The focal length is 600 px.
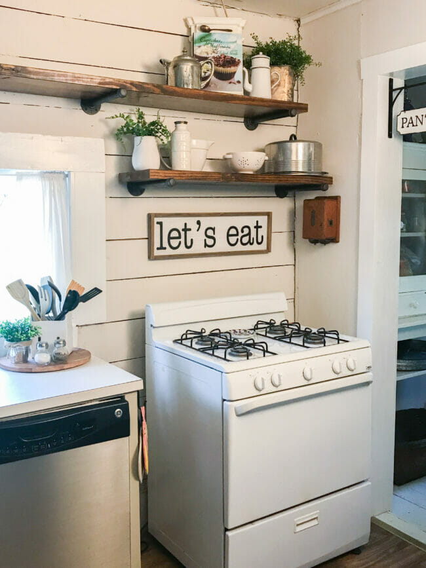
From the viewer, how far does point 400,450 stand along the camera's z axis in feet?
10.3

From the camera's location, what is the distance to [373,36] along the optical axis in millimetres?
2676

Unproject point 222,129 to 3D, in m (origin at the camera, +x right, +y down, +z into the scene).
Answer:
(0.05, -0.73, 2.85)

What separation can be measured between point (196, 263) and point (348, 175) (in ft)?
2.74

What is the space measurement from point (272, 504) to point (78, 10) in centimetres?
207

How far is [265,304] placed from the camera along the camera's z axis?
114 inches

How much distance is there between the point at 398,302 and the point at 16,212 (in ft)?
5.95

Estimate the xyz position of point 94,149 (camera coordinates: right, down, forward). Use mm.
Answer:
(-481, -549, 2449)

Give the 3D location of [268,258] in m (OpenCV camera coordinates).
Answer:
(0.28, -0.13, 3.08)

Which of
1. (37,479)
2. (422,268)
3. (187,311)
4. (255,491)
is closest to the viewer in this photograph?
(37,479)

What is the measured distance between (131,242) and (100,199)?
0.24 meters

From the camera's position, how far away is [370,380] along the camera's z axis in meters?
2.52

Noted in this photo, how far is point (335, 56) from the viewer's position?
2.88 metres

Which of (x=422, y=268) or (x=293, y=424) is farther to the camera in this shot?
(x=422, y=268)

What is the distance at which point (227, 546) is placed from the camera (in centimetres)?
219

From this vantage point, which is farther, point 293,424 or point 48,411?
point 293,424

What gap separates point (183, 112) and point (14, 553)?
6.18 ft

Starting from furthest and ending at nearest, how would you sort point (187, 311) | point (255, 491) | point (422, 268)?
1. point (422, 268)
2. point (187, 311)
3. point (255, 491)

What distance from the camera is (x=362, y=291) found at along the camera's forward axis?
2811 mm

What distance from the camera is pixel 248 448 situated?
219 cm

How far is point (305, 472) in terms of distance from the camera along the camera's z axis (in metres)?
2.36

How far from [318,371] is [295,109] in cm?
122
